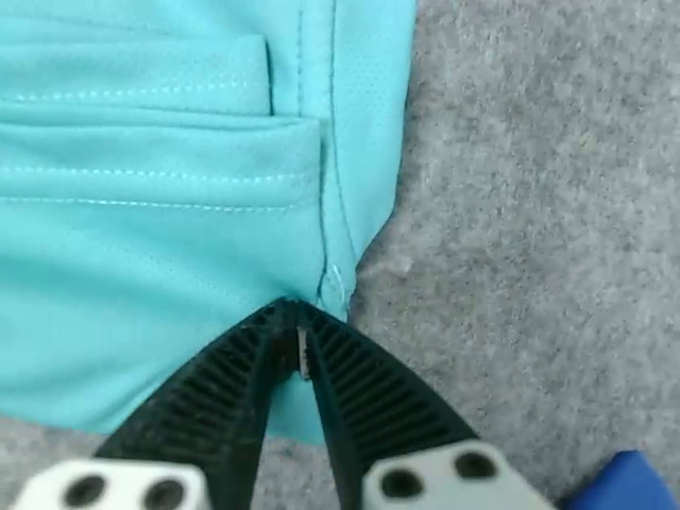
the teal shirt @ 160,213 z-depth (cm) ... 12
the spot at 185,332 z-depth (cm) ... 13
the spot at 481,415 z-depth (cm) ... 15
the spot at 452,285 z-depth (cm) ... 14
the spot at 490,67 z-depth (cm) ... 14
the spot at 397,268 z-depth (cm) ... 14
